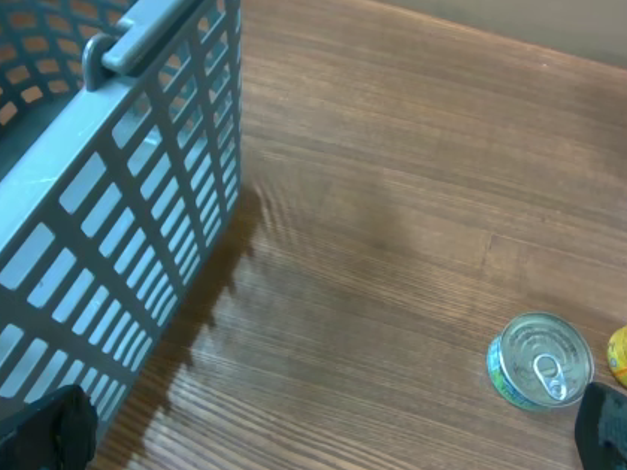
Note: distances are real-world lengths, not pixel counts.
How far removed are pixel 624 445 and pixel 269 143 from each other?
461 millimetres

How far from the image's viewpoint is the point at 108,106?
171 mm

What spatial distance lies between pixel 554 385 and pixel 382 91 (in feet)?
1.142

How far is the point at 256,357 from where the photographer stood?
15.96 inches

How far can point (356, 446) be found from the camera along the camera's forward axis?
0.372 metres

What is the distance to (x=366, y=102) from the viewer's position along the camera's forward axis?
536 mm

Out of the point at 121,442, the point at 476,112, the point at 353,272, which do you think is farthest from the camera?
the point at 476,112

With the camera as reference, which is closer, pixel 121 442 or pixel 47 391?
pixel 47 391

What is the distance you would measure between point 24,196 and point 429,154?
0.413 m

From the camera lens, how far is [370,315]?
422 mm

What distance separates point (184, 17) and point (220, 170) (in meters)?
0.163

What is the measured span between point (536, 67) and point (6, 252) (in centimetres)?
58.4

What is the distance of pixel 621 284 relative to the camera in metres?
0.435

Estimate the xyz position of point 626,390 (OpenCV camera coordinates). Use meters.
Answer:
(0.263, 0.131, 0.391)

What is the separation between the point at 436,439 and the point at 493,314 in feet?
0.395

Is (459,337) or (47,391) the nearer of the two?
(47,391)

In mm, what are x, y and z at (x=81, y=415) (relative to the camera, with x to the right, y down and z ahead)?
(-44, 35, 94)

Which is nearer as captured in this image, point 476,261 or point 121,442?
point 121,442

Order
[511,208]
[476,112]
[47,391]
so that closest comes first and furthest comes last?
[47,391] → [511,208] → [476,112]

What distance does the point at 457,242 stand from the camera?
1.493ft

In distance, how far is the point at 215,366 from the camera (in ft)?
1.318

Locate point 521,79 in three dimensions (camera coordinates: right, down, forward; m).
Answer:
(0.244, -0.181, 0.554)

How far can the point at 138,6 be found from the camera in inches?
7.22
